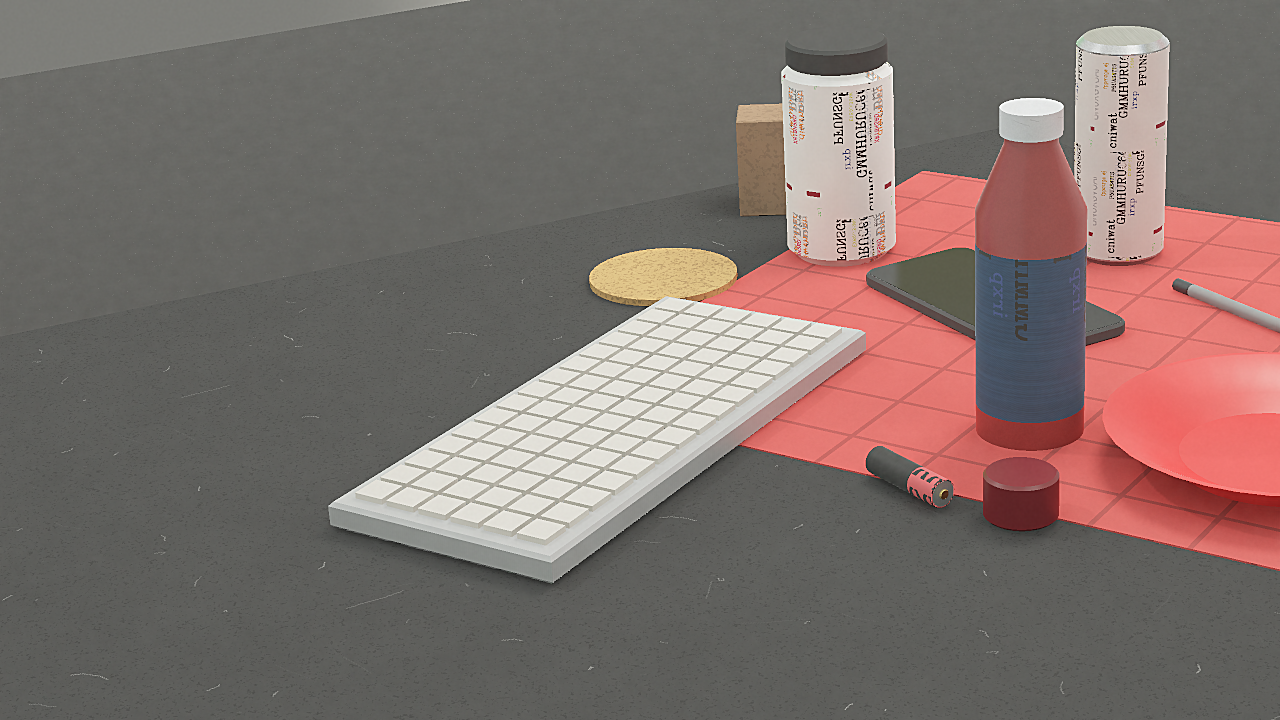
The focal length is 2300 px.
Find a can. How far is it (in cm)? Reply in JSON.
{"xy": [1122, 141], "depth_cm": 132.9}
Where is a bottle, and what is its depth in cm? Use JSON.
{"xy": [1030, 286], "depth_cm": 110.0}
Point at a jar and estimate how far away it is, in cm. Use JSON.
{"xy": [839, 145], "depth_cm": 135.4}
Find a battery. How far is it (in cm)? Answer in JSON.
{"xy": [910, 476], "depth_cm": 108.8}
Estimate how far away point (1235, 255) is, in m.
1.367
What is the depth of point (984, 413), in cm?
114.2
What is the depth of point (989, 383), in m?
1.132
